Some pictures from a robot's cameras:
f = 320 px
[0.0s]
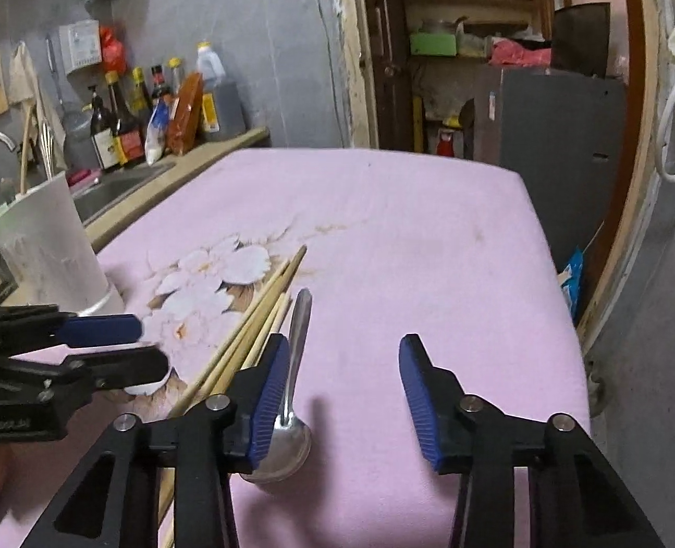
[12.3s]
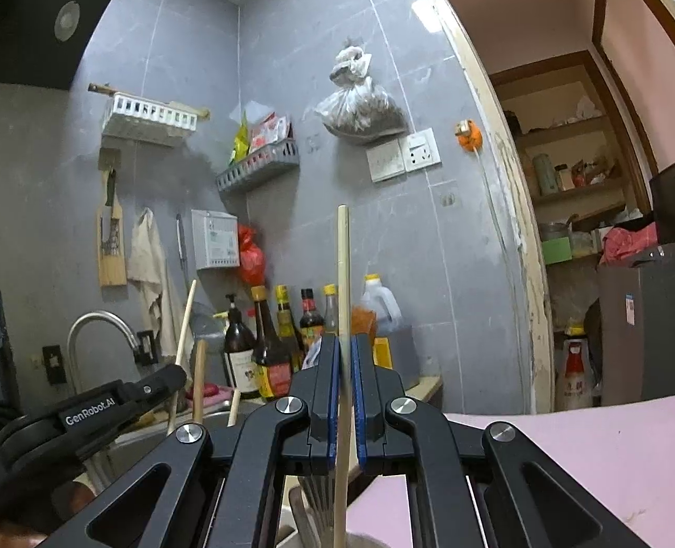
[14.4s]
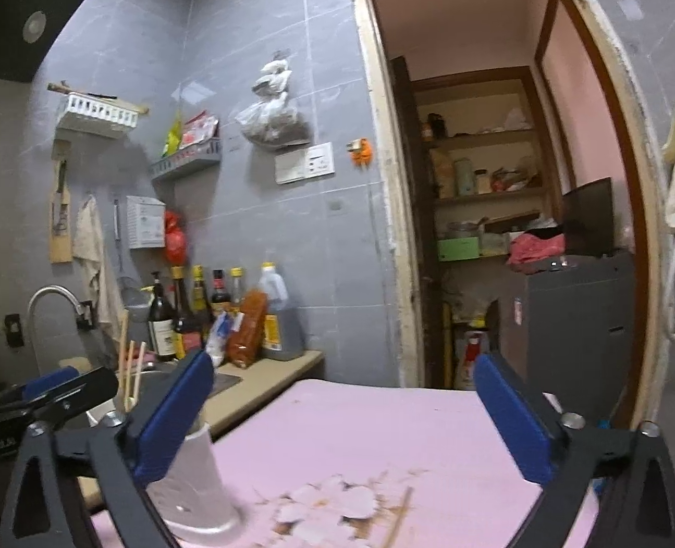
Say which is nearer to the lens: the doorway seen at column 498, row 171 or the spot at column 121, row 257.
spot at column 121, row 257
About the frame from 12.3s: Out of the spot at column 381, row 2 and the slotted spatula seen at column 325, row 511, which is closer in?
slotted spatula seen at column 325, row 511
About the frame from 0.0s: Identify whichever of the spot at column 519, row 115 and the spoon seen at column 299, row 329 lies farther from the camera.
spot at column 519, row 115
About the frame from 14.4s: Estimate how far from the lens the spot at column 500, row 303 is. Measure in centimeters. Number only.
137.9
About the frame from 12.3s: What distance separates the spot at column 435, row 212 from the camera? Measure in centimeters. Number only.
66.2
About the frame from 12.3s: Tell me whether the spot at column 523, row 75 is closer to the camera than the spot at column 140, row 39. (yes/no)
no
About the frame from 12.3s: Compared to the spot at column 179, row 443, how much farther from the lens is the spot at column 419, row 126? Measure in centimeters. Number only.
60.0
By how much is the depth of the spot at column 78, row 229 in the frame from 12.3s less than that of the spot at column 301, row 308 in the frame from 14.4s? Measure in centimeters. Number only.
31.9
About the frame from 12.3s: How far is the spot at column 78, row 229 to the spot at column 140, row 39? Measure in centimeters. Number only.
66.4
